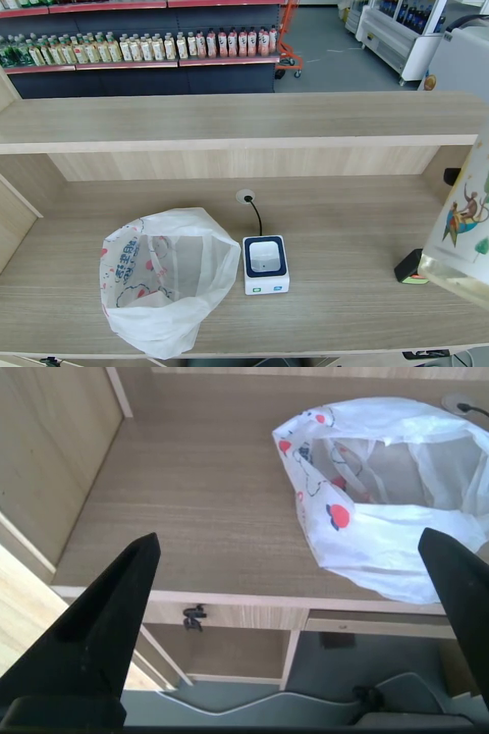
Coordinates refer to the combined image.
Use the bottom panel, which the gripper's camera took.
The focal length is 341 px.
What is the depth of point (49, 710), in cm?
6.4
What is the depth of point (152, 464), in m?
0.515
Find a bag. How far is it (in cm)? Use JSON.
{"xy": [390, 479], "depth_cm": 49.3}
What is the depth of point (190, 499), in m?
0.476
